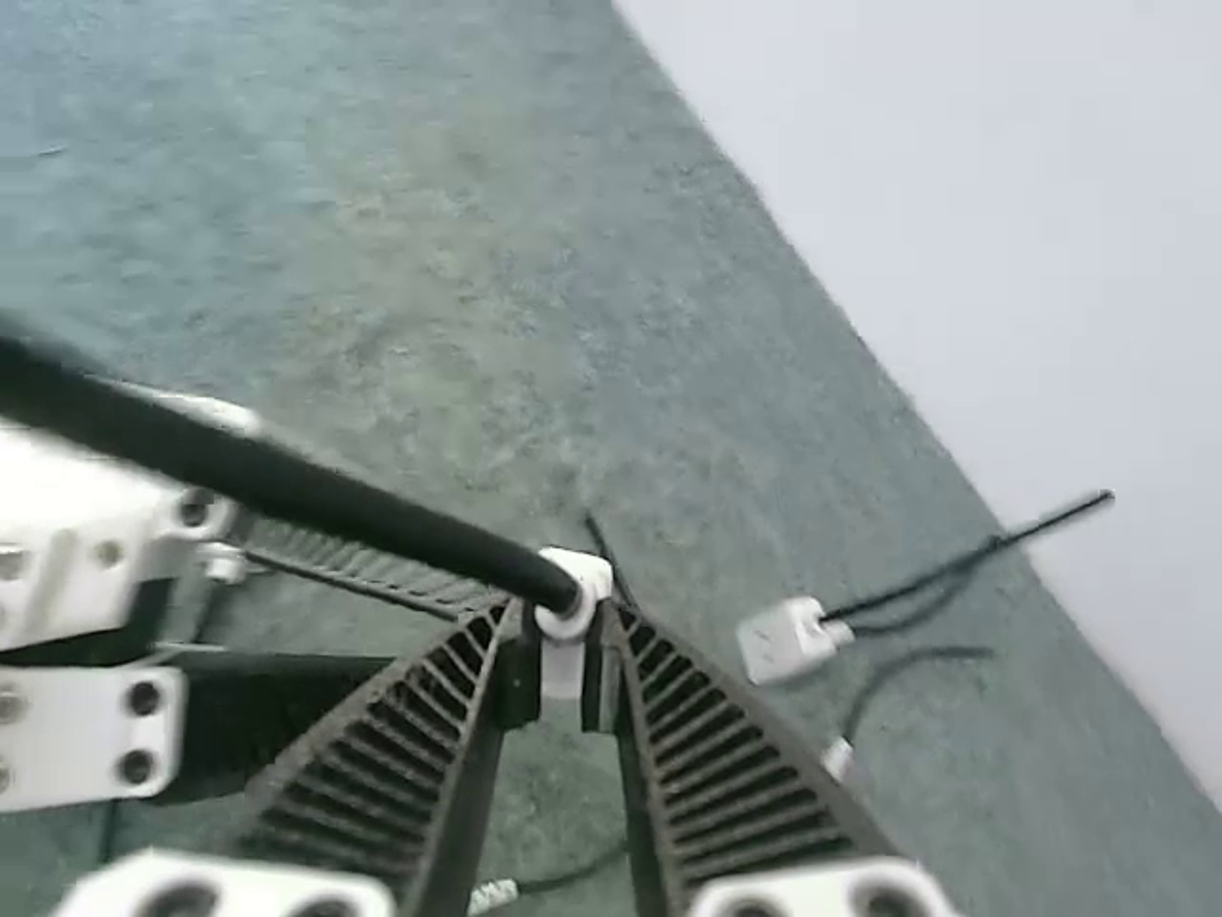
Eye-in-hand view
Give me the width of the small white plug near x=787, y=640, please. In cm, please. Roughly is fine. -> approx. 3 cm
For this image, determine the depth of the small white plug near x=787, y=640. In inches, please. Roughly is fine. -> approx. 16 in
